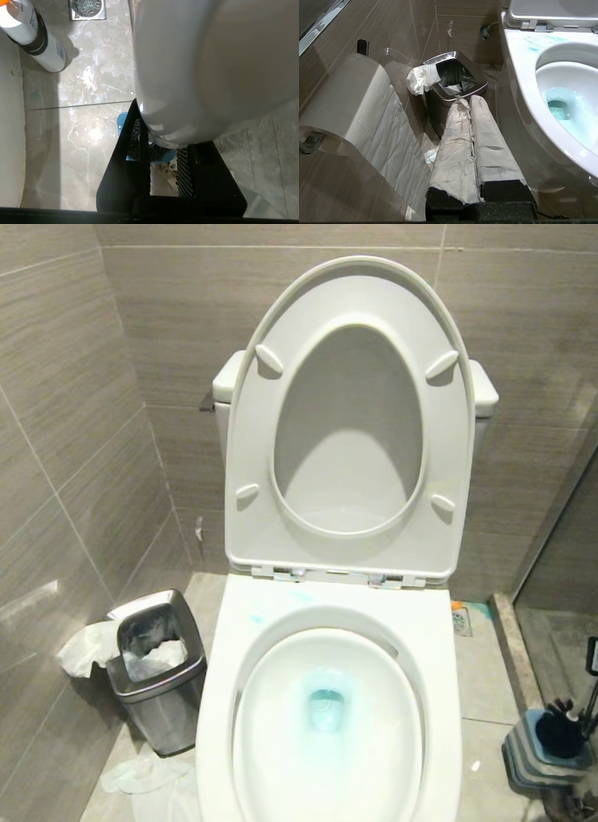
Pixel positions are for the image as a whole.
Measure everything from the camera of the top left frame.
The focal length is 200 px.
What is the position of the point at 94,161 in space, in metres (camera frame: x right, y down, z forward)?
(-0.140, 0.126, 0.506)

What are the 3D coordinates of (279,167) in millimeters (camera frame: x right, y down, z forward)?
(354, 152, 554)

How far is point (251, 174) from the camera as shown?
544 millimetres

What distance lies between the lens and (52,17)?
1.733ft

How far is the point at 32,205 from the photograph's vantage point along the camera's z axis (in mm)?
474

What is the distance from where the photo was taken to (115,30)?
0.543 metres

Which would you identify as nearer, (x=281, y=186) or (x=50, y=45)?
(x=50, y=45)

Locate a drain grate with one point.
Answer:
(87, 8)

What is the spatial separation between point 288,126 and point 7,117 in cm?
71.8

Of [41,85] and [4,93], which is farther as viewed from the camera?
[41,85]

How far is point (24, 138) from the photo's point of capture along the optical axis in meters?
0.481

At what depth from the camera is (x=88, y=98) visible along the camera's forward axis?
20.38 inches

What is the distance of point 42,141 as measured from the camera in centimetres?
49.4

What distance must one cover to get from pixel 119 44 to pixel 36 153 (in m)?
0.354

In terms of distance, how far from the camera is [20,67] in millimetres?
499

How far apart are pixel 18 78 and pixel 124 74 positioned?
0.264 m

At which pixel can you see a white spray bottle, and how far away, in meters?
(32, 36), 0.336 meters

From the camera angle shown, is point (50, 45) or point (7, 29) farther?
point (50, 45)

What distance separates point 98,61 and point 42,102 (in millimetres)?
182
